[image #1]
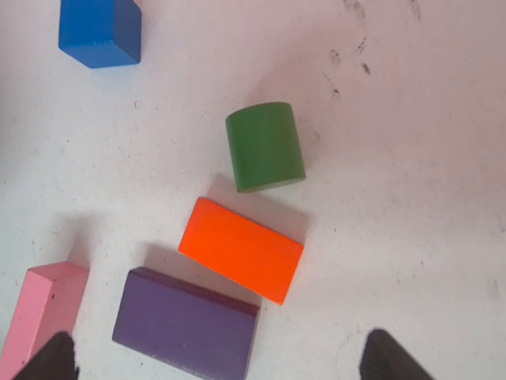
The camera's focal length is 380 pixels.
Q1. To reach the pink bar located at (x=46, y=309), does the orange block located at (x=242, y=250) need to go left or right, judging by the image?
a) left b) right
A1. a)

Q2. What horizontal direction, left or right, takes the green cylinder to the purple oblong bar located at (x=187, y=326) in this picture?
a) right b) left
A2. b)

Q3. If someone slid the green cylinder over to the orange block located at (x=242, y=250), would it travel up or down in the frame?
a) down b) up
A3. a)

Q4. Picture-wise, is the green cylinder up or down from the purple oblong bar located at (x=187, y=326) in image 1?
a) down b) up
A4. b)

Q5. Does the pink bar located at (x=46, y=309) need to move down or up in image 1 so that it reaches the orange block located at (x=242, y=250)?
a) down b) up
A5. b)

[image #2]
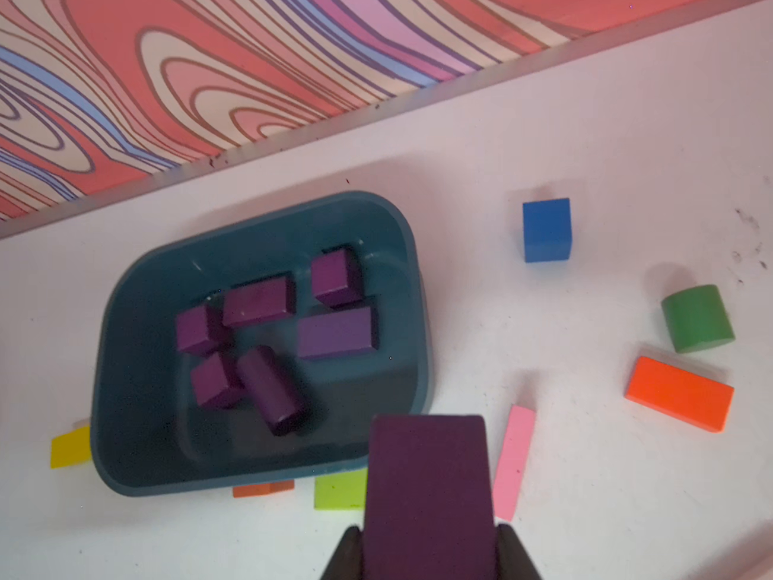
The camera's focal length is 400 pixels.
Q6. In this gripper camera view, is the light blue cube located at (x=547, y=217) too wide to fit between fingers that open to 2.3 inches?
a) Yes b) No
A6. b)

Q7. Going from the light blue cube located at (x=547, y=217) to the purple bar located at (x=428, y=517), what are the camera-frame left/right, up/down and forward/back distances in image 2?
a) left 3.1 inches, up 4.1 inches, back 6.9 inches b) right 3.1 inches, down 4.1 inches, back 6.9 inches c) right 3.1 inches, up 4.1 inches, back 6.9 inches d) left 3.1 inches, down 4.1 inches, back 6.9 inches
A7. d)

